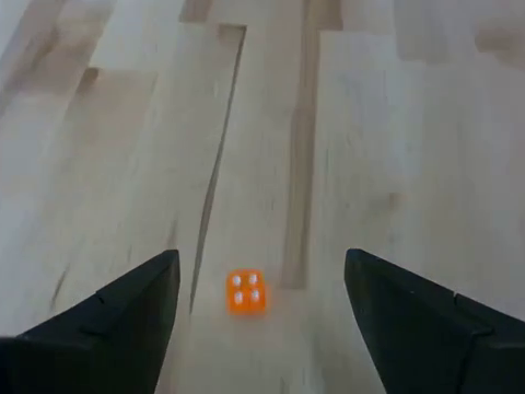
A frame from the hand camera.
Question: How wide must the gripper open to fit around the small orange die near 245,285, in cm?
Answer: 1.5 cm

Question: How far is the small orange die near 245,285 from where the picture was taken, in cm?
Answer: 13.6 cm

